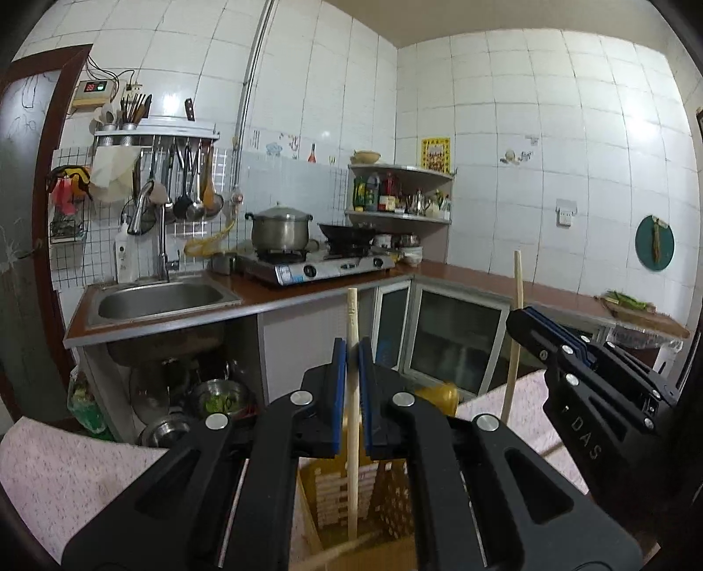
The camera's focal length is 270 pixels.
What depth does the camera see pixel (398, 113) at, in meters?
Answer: 1.97 metres.
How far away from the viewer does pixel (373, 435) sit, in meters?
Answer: 0.07 metres.
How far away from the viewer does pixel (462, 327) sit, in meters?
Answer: 1.32 metres.
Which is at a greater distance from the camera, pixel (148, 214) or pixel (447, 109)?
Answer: Pixel (447, 109).
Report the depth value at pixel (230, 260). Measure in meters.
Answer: 1.12 metres.
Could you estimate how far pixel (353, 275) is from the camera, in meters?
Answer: 1.22 metres.
